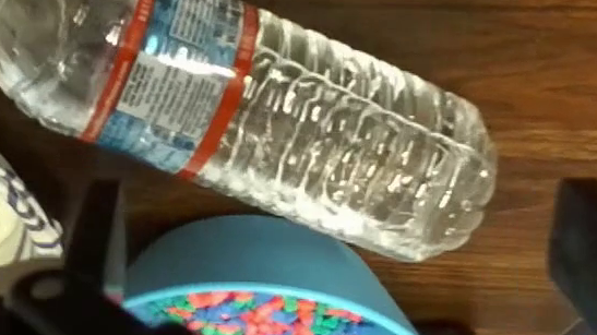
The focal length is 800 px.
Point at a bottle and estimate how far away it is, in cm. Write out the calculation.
Pixel: (198, 83)
Opposite edges: (179, 175), (244, 4)
Size in pixels = √((244 - 179)² + (175 - 4)²) = 183 px
True size ≈ 5.3 cm
Distance = focal length × true size / size in pixels = 800 × 5.3 / 183 = 23.2 cm
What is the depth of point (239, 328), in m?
0.387
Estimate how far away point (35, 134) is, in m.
0.351
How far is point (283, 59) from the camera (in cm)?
23.0
